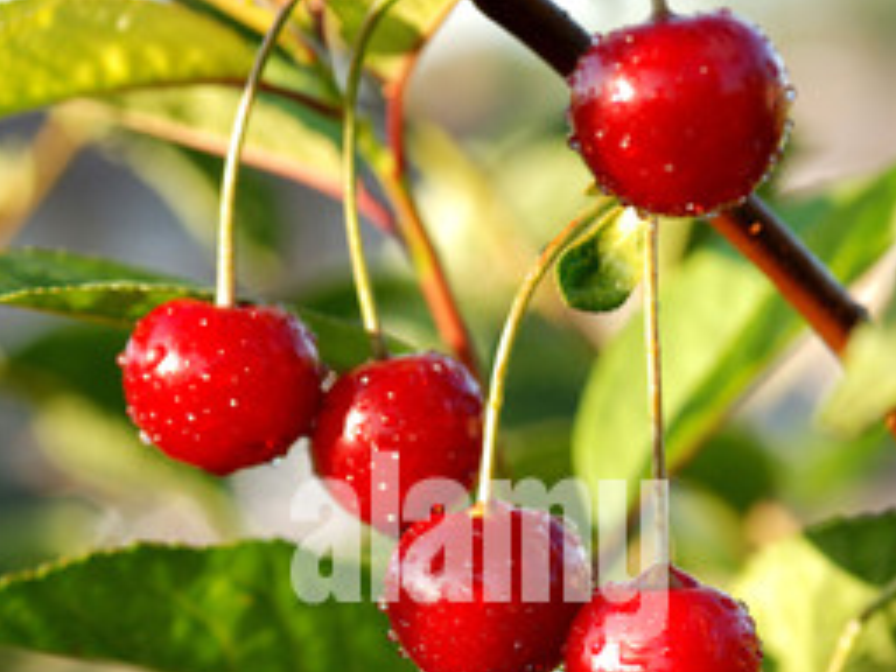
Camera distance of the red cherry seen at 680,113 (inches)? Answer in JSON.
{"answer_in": 8.6}

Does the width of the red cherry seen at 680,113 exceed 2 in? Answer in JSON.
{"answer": false}

